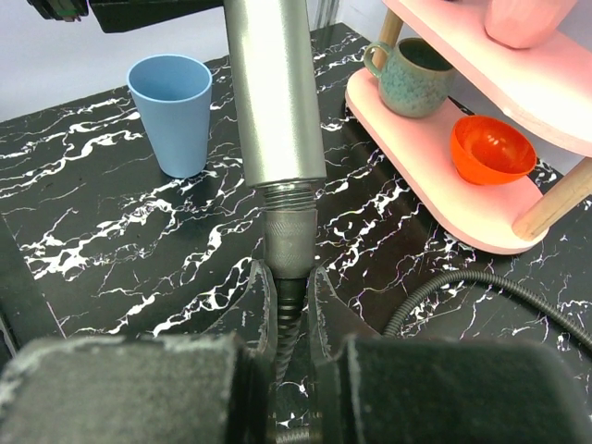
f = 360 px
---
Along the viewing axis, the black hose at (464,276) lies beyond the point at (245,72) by 30.1 centimeters.
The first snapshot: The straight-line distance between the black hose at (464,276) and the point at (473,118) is 21.9 centimeters.
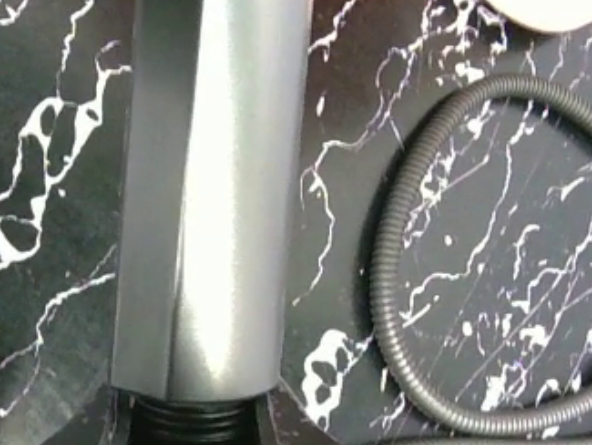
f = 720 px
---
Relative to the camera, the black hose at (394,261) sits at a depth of 36.1 centimeters.
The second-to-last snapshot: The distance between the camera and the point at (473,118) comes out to 49.0 centimeters.
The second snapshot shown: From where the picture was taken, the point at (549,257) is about 44.4 centimeters away.
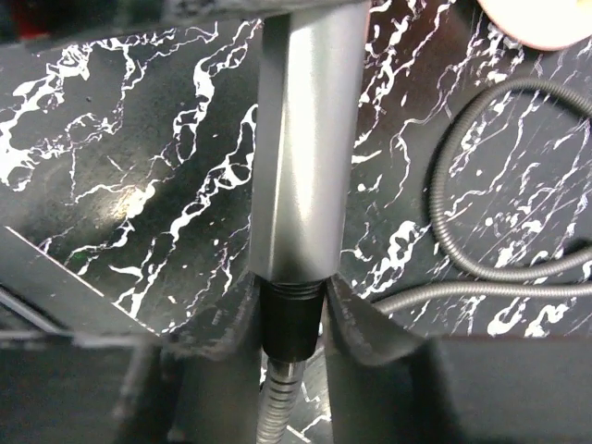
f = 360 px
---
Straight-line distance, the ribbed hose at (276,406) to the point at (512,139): 35.7 centimeters.
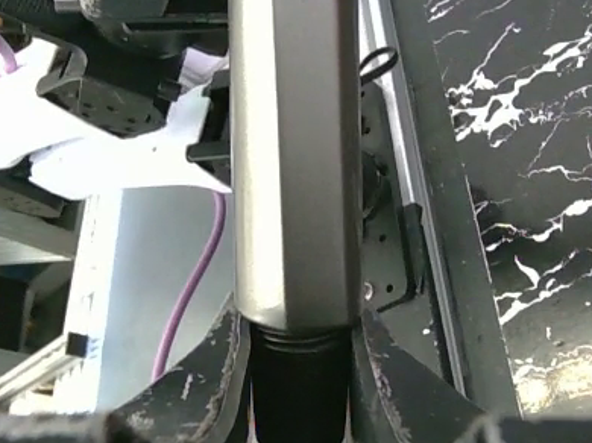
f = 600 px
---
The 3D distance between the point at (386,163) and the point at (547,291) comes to 16.3 centimeters.
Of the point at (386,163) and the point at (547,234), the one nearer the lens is the point at (547,234).
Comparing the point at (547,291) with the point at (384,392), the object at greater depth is the point at (547,291).
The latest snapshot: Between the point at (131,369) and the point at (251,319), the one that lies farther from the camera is the point at (131,369).
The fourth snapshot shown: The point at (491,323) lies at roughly 35.2 centimeters from the camera.
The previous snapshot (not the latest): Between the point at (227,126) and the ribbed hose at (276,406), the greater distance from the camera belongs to the point at (227,126).
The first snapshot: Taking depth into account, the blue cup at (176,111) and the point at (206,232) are 13.9 centimeters apart.
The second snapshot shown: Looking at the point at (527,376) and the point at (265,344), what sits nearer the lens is the point at (265,344).
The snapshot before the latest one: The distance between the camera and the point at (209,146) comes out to 29.0 centimeters.
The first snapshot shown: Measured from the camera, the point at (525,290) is 43.1 centimeters away.
